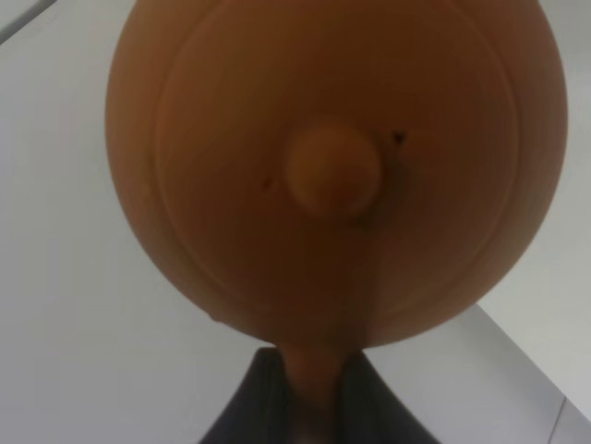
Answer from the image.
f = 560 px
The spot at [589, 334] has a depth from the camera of 28 cm.
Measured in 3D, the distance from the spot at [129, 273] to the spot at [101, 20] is 13 cm.
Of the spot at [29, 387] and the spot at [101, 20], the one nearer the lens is the spot at [101, 20].
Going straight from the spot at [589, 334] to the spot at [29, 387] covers 29 cm.
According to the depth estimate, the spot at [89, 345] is 31 cm from the camera.
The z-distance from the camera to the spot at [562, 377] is 31 cm.
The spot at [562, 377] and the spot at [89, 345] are 26 cm apart.
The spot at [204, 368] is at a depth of 32 cm.
